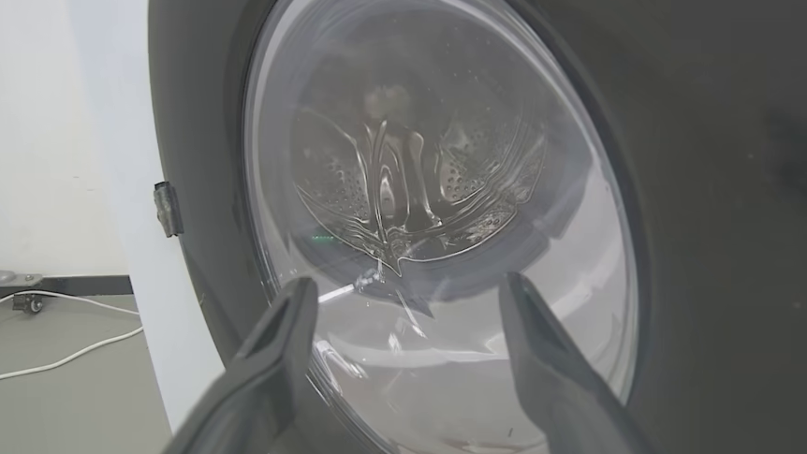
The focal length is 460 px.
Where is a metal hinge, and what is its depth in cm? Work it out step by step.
Location: (163, 192)
Edge pixels: (162, 183), (173, 236)
Size in pixels = √((173 − 162)² + (236 − 183)²) = 54 px
Actual size ≈ 4.6 cm
Depth = focal length × actual size ÷ size in pixels = 460 × 4.6 ÷ 54 = 39.2 cm
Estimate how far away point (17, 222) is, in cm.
95.5
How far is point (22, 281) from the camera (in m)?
0.991
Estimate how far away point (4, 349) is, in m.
0.881
